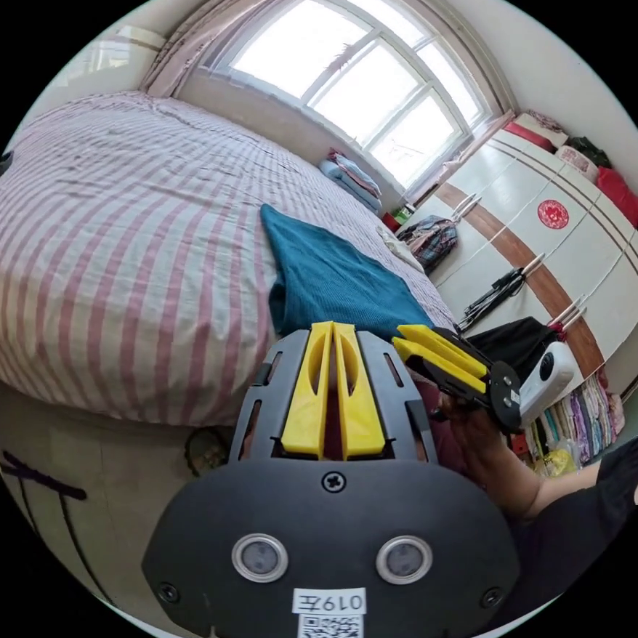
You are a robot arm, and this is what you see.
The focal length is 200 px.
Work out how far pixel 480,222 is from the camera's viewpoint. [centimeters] Approximately 215.3 cm.
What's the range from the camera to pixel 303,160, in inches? The camera is 82.1 in from pixel 303,160.
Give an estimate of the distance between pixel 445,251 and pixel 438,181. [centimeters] Roughly 168.8 cm.
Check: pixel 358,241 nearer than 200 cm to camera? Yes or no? Yes.
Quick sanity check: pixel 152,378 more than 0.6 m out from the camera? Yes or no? No.
